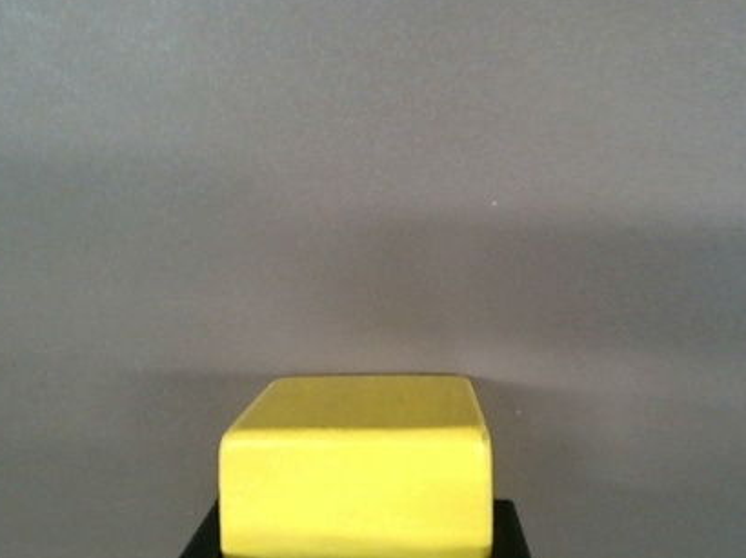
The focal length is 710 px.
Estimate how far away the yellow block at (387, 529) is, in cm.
13.5
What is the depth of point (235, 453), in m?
0.132
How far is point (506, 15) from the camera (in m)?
0.157
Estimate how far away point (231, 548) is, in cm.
13.2
